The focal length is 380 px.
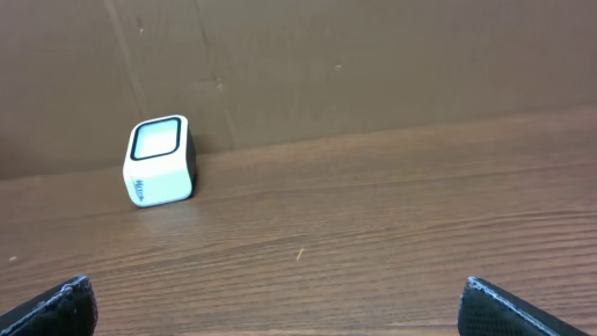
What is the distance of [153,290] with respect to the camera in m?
0.371

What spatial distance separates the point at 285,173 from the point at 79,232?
0.963 ft

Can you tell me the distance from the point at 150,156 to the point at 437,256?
381 millimetres

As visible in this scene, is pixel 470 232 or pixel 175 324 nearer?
pixel 175 324

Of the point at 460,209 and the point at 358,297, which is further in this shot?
the point at 460,209

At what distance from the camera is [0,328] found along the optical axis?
6.4cm

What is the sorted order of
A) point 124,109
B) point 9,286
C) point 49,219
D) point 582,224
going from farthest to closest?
point 124,109
point 49,219
point 9,286
point 582,224

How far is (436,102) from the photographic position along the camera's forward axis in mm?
598

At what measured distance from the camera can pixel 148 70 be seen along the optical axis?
0.601 meters

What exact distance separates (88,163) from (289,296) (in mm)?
537

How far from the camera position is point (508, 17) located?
539 millimetres

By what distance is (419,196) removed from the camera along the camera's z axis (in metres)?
0.447

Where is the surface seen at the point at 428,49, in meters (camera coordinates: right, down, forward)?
(0.191, -0.176, 0.563)

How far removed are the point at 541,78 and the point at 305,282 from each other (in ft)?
1.578

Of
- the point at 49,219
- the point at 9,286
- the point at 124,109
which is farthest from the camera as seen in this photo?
the point at 124,109

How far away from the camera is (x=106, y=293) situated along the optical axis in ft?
1.233

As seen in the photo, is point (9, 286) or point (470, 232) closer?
point (470, 232)

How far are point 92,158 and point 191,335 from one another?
0.498 m

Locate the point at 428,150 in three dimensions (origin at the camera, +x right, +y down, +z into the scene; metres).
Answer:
(0.183, -0.026, 0.544)

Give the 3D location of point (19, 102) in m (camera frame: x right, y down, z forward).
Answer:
(-0.506, -0.119, 0.642)

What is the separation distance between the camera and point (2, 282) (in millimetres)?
417

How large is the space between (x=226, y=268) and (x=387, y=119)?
0.365 m

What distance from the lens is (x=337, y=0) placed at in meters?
0.540
